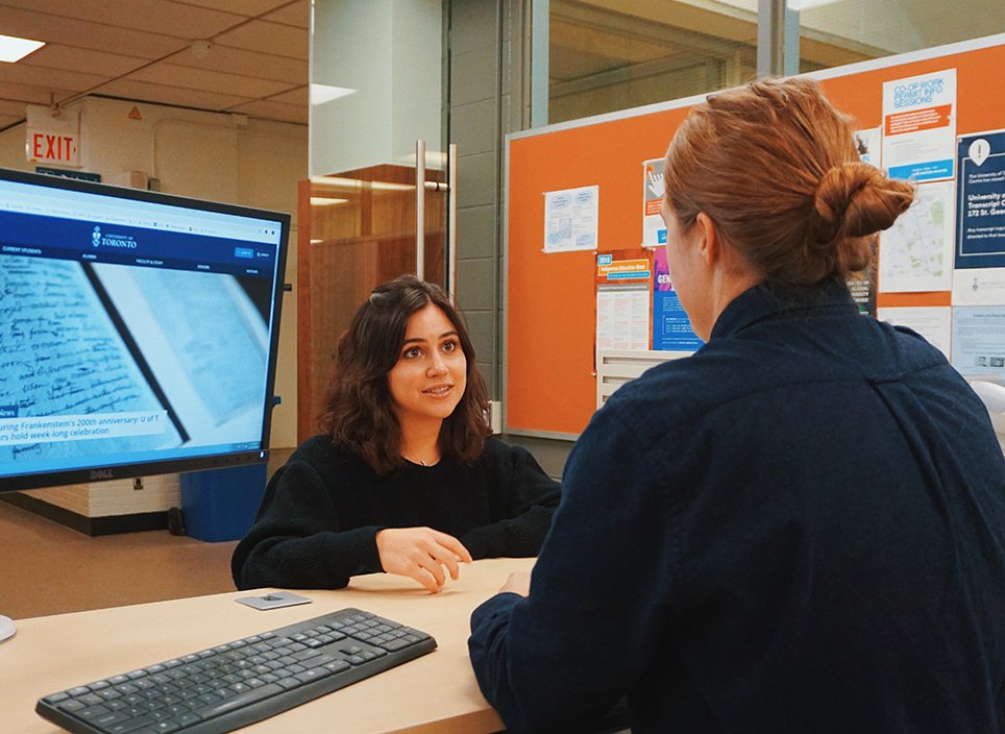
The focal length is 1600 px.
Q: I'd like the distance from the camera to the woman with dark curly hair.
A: about 2.7 metres
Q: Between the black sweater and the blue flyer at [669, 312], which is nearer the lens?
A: the black sweater
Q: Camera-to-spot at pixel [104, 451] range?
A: about 2.2 metres
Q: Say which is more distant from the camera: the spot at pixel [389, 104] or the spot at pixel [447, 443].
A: the spot at pixel [389, 104]
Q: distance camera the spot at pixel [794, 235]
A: about 1.9 metres
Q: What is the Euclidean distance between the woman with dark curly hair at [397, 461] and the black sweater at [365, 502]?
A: about 0.1 metres
